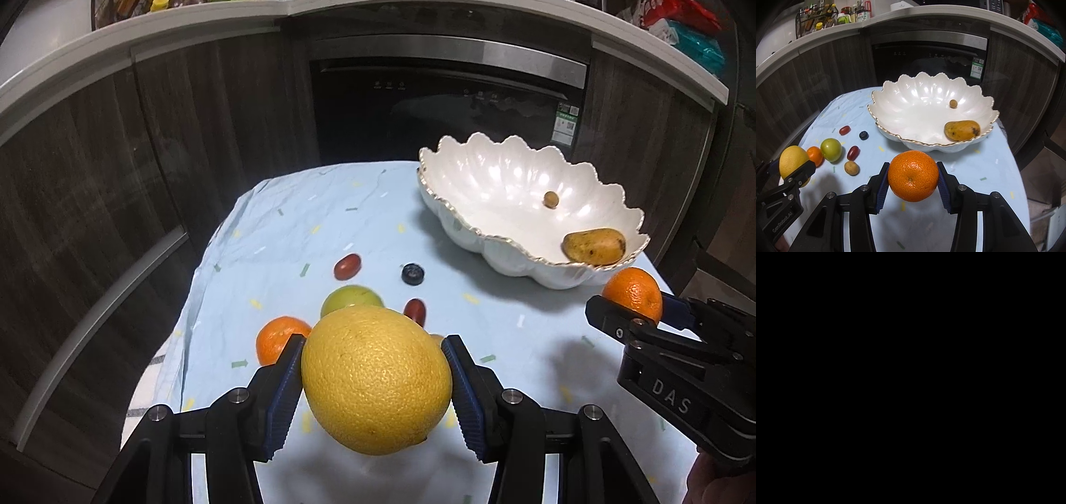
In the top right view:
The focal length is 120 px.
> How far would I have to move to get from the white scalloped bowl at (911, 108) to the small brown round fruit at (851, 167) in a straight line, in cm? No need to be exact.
21
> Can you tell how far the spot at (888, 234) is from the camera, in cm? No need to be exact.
12
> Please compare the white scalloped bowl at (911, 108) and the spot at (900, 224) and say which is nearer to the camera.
spot at (900, 224)
